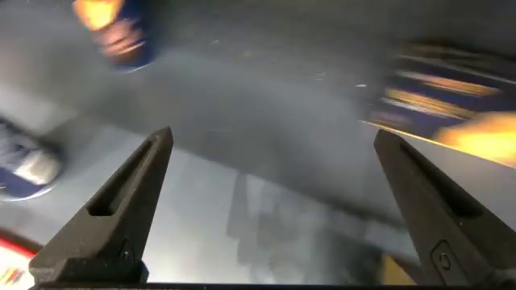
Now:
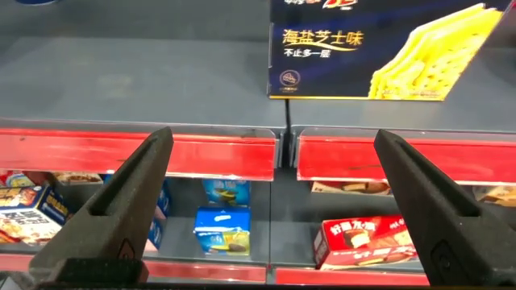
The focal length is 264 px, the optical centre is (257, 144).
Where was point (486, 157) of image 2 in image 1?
out of view
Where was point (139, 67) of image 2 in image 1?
[211, 219]
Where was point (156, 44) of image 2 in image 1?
[233, 184]
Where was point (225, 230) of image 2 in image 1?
out of view
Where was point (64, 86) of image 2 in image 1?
hidden
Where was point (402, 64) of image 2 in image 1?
out of view
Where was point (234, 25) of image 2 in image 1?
[318, 176]
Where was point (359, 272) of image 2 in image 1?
out of view
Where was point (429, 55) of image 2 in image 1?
out of view
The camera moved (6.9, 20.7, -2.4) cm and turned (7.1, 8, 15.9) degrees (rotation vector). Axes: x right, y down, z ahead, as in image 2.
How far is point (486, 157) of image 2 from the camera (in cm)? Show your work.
Same point in image 1: out of view, so can't triangulate
Depth by eye: about 21.2 cm
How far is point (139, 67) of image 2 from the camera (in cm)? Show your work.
Same point in image 1: (211, 219)
Lens distortion: small
Without the rotation = (211, 219) rotated by (-7.1, -8, -15.9) degrees = (198, 274)
Parallax in y = 274 - 67 = 207 px
Pixels from centre = 274 - 144 = 130 px
Depth = (focal length * move down - pixels from centre * move ahead) / parallax = (264 * 20.7 - 130 * (-2.4)) / 207 = (5464.8 - (-312)) / 207 = 5776.8 / 207 = 27.9 cm
